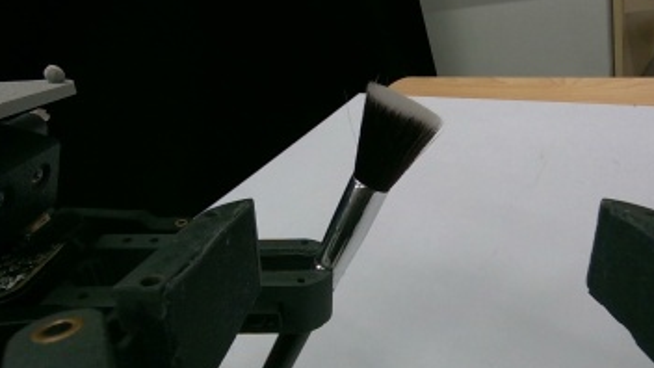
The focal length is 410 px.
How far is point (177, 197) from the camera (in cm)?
116.4
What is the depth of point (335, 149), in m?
0.531
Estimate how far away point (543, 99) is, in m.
0.487
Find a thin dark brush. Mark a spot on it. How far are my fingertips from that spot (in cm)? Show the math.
Where the fingertips would meet: at (419, 216), depth ≈ 11.2 cm
Thin dark brush: at (400, 125), depth ≈ 12.8 cm
Forward = object depth - fingertip depth = 12.8 - 11.2 = 1.6 cm
Right of the fingertips ≈ -0.5 cm
Down from the fingertips ≈ -2.8 cm
Straight-line distance = √(forward² + right² + down²) = √(1.6² + (-0.5)² + (-2.8)²) = 3.3 cm
